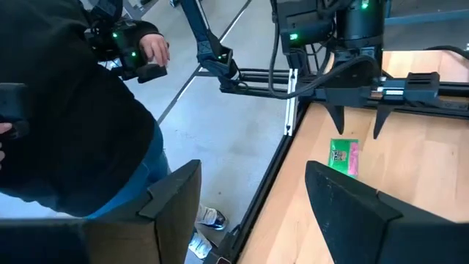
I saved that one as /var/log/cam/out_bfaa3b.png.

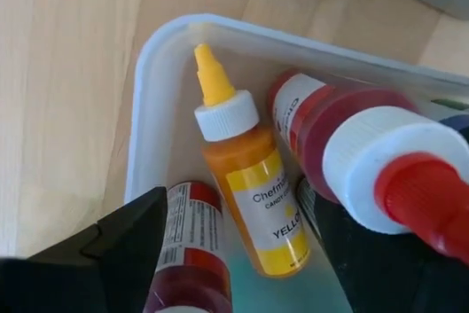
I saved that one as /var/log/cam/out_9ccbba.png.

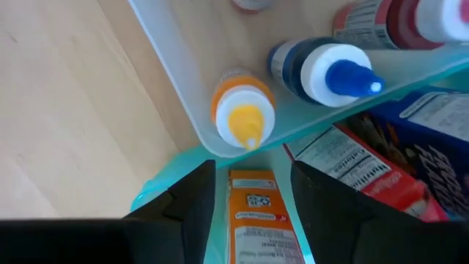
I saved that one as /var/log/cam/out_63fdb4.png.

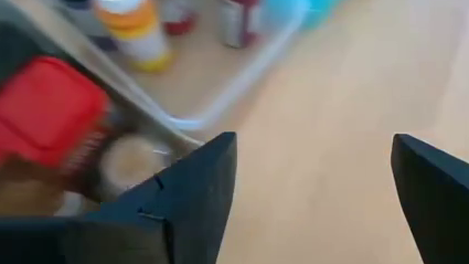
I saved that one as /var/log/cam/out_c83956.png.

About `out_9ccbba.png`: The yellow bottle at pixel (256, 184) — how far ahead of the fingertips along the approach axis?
1.6 centimetres.

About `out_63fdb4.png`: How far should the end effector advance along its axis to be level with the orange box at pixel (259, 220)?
2.0 centimetres.

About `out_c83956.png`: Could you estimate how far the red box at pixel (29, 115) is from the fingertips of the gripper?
15.4 centimetres.

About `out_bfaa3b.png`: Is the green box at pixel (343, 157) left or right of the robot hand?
Right.

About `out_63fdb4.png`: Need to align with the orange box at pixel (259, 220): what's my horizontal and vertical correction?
0.5 centimetres to the right and 4.6 centimetres down.

